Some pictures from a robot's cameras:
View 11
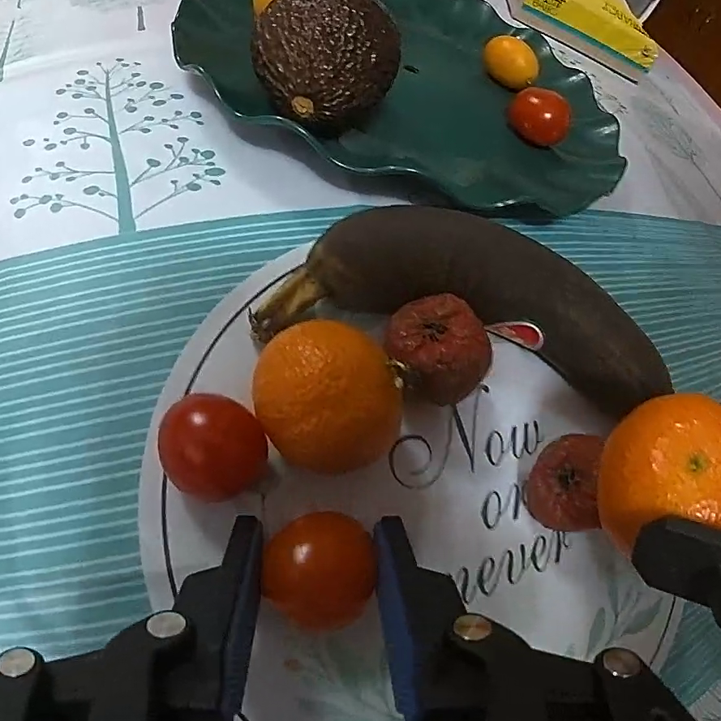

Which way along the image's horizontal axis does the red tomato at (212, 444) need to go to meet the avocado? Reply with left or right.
right
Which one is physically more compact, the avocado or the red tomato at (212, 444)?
red tomato
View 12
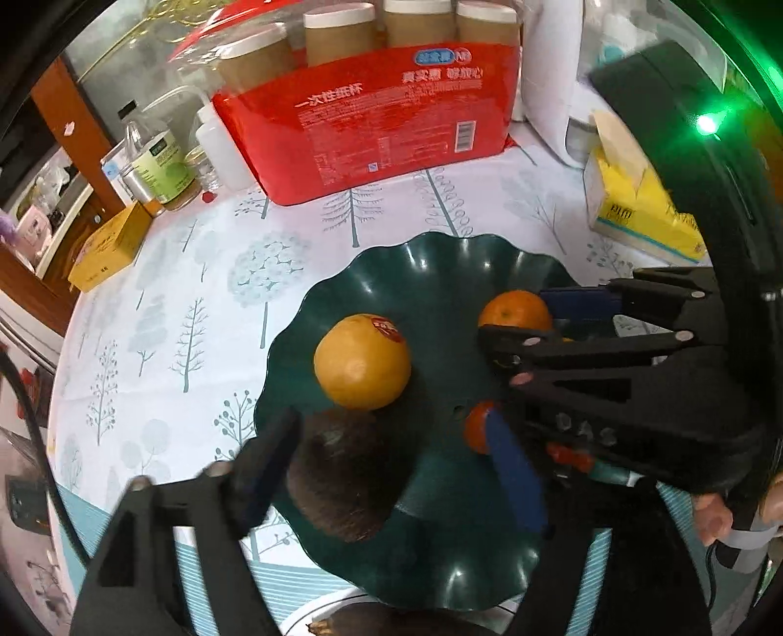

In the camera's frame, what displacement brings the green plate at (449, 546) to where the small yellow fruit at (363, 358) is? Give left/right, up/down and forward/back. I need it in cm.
left: 4.8; up: 10.9; forward: 1.3
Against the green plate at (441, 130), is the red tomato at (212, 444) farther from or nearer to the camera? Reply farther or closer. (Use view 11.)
closer
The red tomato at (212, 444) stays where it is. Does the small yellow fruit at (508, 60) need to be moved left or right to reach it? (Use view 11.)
left
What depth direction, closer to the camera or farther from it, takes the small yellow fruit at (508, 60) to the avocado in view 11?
closer
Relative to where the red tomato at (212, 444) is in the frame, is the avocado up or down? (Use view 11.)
up
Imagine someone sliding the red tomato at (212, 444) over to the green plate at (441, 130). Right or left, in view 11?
right
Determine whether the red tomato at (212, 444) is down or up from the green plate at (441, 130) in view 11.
down
